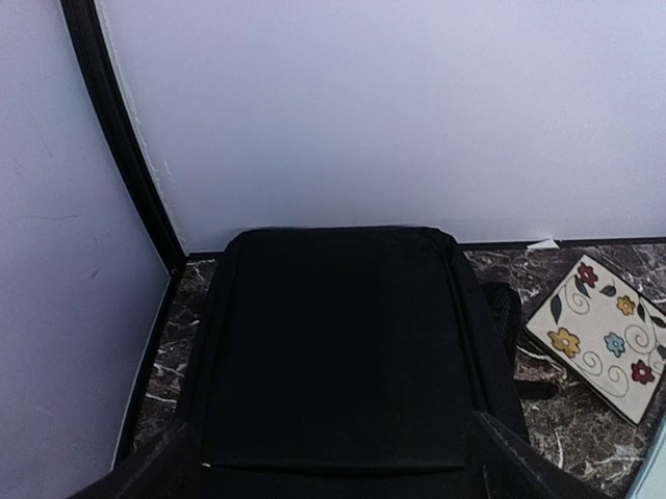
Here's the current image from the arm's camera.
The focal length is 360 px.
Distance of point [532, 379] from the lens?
35.5 centimeters.

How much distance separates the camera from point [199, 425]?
28.9 centimeters.

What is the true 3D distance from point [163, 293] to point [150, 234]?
10.3 centimeters.

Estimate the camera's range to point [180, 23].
32.3 centimeters.

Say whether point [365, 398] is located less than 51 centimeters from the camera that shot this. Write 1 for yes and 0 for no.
1

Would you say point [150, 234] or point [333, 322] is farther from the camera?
Point [150, 234].

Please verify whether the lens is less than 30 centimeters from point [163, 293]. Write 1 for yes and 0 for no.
0

